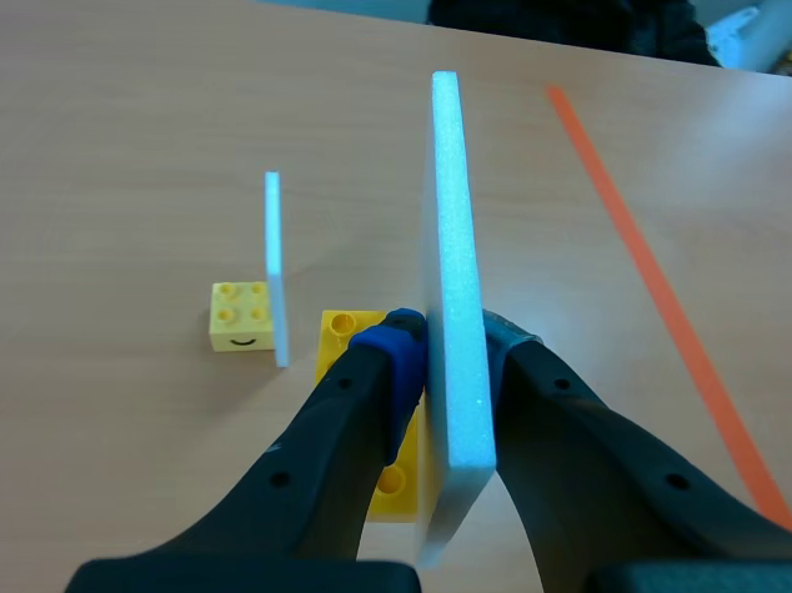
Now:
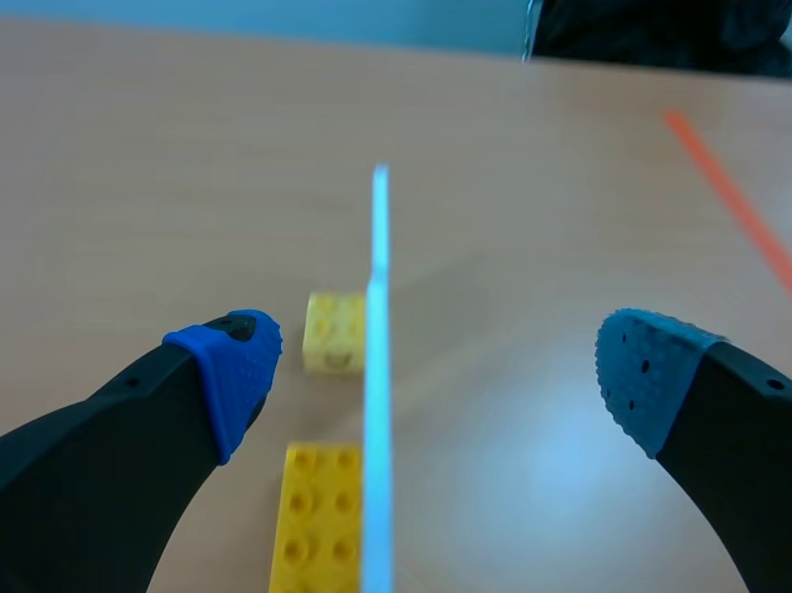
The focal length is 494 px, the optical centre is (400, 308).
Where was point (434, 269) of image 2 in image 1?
[331, 246]
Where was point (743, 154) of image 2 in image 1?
[610, 128]
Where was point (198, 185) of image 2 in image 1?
[88, 163]
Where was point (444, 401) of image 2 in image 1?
hidden
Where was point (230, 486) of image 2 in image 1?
[150, 460]
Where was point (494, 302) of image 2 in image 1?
[386, 277]
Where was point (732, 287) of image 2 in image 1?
[589, 255]
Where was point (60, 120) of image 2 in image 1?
out of view
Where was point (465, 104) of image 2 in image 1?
[361, 74]
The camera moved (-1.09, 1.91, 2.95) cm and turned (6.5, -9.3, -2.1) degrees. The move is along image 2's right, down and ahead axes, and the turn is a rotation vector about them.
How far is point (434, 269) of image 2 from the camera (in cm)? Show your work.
In image 1: (331, 246)
Lens distortion: small
Without the rotation = (331, 246) rotated by (-6.5, 9.3, 2.1) degrees = (413, 302)
Shift in y = 302 - 269 = 33 px
Pixels from centre = 302 - 308 = -6 px
Depth = (focal length * move down - pixels from centre * move ahead) / shift = (494 * 1.91 - (-6) * 2.95) / 33 = (943.54 - (-17.7)) / 33 = 961.24 / 33 = 29.1 cm
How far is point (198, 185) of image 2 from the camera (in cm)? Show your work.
In image 1: (88, 163)
Lens distortion: small
Without the rotation = (88, 163) rotated by (-6.5, 9.3, 2.1) degrees = (201, 223)
Shift in y = 223 - 185 = 38 px
Pixels from centre = 223 - 308 = -85 px
Depth = (focal length * move down - pixels from centre * move ahead) / shift = (494 * 1.91 - (-85) * 2.95) / 38 = (943.54 - (-250.75)) / 38 = 1194.29 / 38 = 31.4 cm
